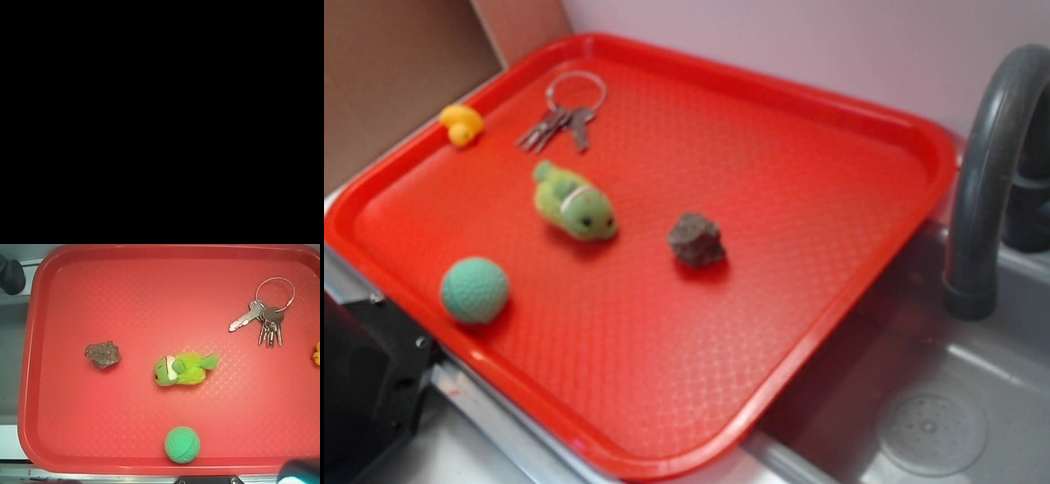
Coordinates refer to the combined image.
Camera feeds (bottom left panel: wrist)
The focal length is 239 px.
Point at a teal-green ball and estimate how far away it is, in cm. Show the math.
Position in the image: (181, 444)
Opposite edges: (182, 426), (182, 463)
Apparent size = 463 − 426 = 37 px
Real size ≈ 4.0 cm
Distance from the camera = focal length × real size / apparent size = 239 × 4.0 / 37 = 25.8 cm
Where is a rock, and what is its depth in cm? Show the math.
Position in the image: (102, 354)
Opposite edges: (87, 358), (119, 352)
Apparent size = √((119 − 87)² + (358 − 352)²) = 33 px
Real size ≈ 3.7 cm
Distance from the camera = focal length × real size / apparent size = 239 × 3.7 / 33 = 26.8 cm
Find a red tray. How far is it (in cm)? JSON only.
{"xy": [50, 438], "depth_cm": 28.0}
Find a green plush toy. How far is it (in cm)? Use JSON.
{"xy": [183, 368], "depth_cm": 26.3}
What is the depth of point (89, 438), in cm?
28.2
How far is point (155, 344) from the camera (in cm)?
30.2
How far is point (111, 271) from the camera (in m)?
0.31
